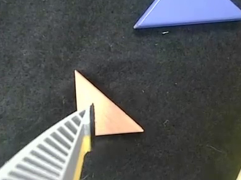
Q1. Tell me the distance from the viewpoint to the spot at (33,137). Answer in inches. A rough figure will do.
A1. 6 in.

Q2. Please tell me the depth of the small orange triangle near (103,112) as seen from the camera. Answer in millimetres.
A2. 147 mm.

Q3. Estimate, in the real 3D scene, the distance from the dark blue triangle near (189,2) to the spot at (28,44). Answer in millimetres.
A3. 88 mm.

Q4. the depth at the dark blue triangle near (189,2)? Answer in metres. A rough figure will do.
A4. 0.14 m.

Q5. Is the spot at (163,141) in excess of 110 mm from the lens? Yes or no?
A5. Yes.

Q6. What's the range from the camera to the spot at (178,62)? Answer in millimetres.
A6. 161 mm.

